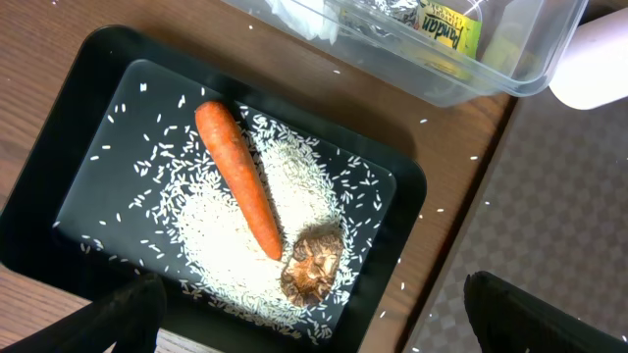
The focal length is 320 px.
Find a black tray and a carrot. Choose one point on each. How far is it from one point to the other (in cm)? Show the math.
Black tray: pixel (123, 60), depth: about 25.2 cm
Carrot: pixel (217, 126), depth: about 23.9 cm
Offset across the image: about 9.8 cm
Depth offset = 25.2 - 23.9 = 1.3 cm
Total distance = sqrt(offset across the image^2 + depth offset^2) = sqrt(9.8^2 + 1.3^2) = 9.9 cm
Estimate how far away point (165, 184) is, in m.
0.261
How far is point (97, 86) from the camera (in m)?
0.242
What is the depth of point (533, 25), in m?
0.218
